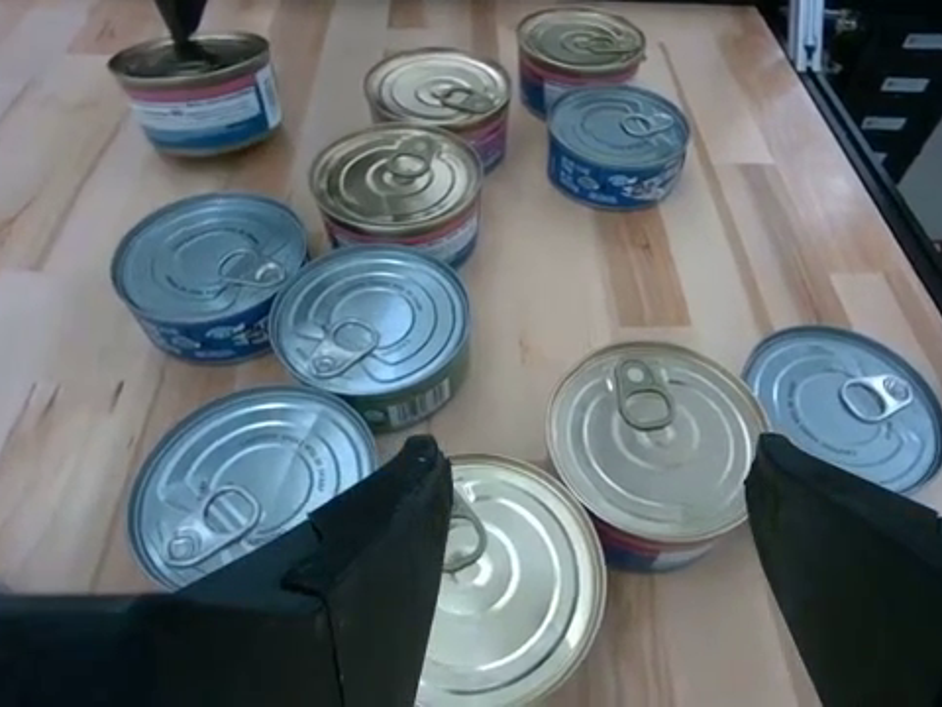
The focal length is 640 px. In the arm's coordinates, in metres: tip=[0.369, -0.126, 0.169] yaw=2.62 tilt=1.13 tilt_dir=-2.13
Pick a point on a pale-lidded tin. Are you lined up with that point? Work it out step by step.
Pale-lidded tin: at (267, 452)
Going straight down, the gripper lands at: (542, 677)
Gap right in the image ≈ -0.103 m
Gap up in the image ≈ 0.076 m
Image right, in the arm's axes = (cos(yaw), sin(yaw)) = (cos(2.62), sin(2.62)) = (-0.867, 0.498)
Image up, in the arm's axes = (-sin(yaw), cos(yaw)) = (-0.498, -0.867)
Move = gap right · image right + gap up · image up = -0.103 · (-0.867, 0.498) + 0.076 · (-0.498, -0.867) = (0.051, -0.117) m
Goal = tip + move = (0.369, -0.126) + (0.051, -0.117) = (0.420, -0.243) m
Distance to move = √(0.051² + (-0.117)²) = 0.128 m
Lined up (within 0.02 m)? 0.128 ≥ 0.02, so no
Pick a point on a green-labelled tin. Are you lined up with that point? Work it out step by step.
Green-labelled tin: at (371, 311)
Going straight down, the gripper lands at: (542, 677)
Gap right in the image ≈ -0.075 m
Gap up in the image ≈ 0.147 m
Image right, in the arm's axes = (cos(yaw), sin(yaw)) = (cos(2.62), sin(2.62)) = (-0.867, 0.498)
Image up, in the arm's axes = (-sin(yaw), cos(yaw)) = (-0.498, -0.867)
Move = gap right · image right + gap up · image up = -0.075 · (-0.867, 0.498) + 0.147 · (-0.498, -0.867) = (-0.008, -0.165) m
Goal = tip + move = (0.369, -0.126) + (-0.008, -0.165) = (0.361, -0.291) m
Distance to move = √((-0.008)² + (-0.165)²) = 0.165 m
Lined up (within 0.02 m)? 0.165 ≥ 0.02, so no
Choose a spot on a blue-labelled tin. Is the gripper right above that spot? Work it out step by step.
Blue-labelled tin: at (207, 258)
Going straight down, the gripper lands at: (542, 677)
Gap right in the image ≈ -0.157 m
Gap up in the image ≈ 0.174 m
Image right, in the arm's axes = (cos(yaw), sin(yaw)) = (cos(2.62), sin(2.62)) = (-0.867, 0.498)
Image up, in the arm's axes = (-sin(yaw), cos(yaw)) = (-0.498, -0.867)
Move = gap right · image right + gap up · image up = -0.157 · (-0.867, 0.498) + 0.174 · (-0.498, -0.867) = (0.049, -0.229) m
Goal = tip + move = (0.369, -0.126) + (0.049, -0.229) = (0.418, -0.355) m
Distance to move = √(0.049² + (-0.229)²) = 0.234 m
Lined up (within 0.02 m)? 0.234 ≥ 0.02, so no
